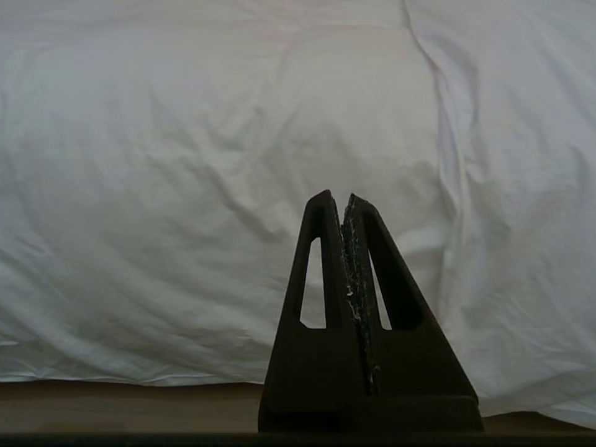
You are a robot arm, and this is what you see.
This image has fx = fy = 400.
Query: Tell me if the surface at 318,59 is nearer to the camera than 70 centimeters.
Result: Yes.
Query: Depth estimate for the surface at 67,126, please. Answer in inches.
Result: ~18.4 inches.
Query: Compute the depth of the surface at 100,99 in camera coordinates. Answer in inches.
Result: ~18.4 inches.
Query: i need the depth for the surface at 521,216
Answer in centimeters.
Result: ~37.3 centimeters.
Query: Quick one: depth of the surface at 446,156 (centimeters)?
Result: ~40.4 centimeters.
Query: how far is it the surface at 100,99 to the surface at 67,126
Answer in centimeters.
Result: ~4.8 centimeters.
